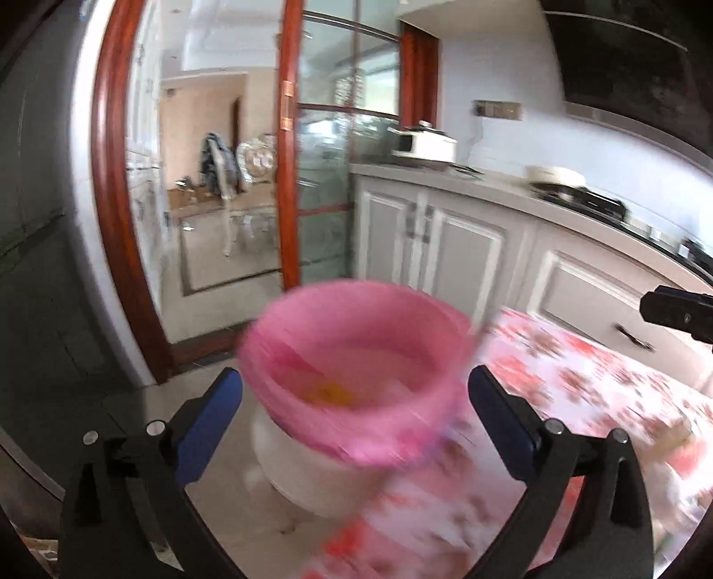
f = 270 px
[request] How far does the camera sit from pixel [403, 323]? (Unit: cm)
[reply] The depth is 38.1 cm.
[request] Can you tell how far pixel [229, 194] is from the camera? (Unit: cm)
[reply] Estimated at 210.1 cm.
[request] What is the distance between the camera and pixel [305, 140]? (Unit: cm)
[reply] About 106.7 cm from the camera.
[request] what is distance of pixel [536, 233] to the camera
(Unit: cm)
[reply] It's about 57.0 cm away.
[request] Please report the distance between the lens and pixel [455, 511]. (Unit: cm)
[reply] Pixel [455, 511] sits about 17.7 cm away.
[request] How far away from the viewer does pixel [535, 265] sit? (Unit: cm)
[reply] It's about 59.8 cm away.
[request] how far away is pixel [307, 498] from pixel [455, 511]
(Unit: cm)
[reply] It comes to 21.9 cm.
